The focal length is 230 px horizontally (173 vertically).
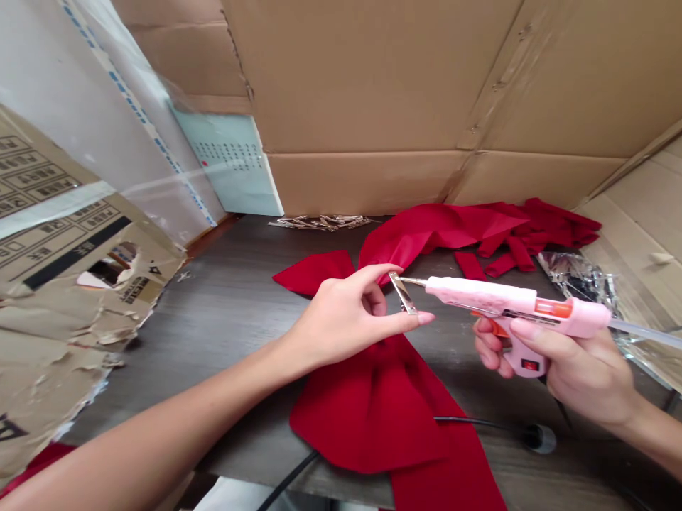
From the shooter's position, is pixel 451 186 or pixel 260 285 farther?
pixel 451 186

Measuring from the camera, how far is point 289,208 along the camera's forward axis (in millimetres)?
482

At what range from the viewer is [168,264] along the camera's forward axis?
347 mm

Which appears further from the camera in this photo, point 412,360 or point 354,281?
point 412,360

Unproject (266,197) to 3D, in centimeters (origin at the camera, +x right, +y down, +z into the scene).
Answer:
(-15.4, -15.7, 47.6)

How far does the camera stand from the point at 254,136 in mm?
376

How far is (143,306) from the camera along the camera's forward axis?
291 mm

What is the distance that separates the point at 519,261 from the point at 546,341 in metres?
0.29

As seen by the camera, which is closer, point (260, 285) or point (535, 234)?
point (260, 285)

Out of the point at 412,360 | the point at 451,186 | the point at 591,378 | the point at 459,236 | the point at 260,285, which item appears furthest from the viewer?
the point at 451,186

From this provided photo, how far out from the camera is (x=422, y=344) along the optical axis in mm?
265

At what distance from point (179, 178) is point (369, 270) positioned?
415mm

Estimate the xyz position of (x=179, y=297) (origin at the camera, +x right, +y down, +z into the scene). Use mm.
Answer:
(-226, 78, 320)

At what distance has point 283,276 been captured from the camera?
0.34 meters

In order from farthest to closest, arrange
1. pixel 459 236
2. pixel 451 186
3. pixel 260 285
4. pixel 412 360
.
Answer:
pixel 451 186 → pixel 459 236 → pixel 260 285 → pixel 412 360

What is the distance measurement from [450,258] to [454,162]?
0.748ft

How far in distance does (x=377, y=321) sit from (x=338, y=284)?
5.0 cm

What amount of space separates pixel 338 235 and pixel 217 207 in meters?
0.29

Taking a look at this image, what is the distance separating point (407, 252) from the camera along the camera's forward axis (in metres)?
0.36

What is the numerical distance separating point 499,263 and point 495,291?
0.26 meters

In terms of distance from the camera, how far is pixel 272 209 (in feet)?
1.65

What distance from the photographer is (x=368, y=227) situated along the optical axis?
484 mm

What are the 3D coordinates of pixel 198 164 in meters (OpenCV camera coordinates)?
(-0.267, -0.226, 0.435)
